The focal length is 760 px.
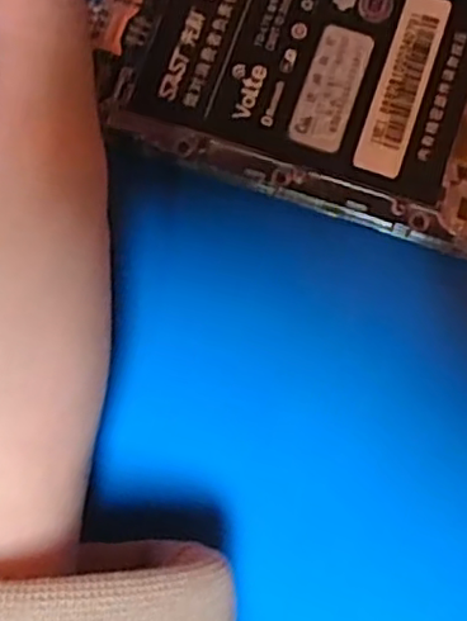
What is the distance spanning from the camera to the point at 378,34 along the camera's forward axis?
0.565 ft

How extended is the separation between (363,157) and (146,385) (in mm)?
70

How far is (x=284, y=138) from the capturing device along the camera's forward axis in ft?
0.559

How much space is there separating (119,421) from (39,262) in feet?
0.174

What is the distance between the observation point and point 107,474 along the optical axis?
0.546ft

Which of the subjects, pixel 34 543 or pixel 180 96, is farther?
pixel 180 96

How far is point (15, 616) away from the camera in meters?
0.112

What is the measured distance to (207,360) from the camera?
0.173 metres

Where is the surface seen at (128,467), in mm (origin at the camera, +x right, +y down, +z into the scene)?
(-22, 33, 167)

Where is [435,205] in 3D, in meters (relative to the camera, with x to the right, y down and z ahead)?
(0.045, -0.023, 0.165)

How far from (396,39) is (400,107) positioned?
1.7 cm

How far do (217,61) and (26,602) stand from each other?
0.388 feet

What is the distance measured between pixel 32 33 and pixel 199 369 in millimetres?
78

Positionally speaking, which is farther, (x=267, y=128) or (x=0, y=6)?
(x=267, y=128)

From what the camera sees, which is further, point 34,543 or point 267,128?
point 267,128

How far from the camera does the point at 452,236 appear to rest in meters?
0.163

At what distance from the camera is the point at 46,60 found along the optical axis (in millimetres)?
131

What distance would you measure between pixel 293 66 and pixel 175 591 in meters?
0.114

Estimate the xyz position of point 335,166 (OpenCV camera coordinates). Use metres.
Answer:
(0.023, -0.032, 0.169)

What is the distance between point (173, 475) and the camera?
168mm

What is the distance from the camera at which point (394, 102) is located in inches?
6.68
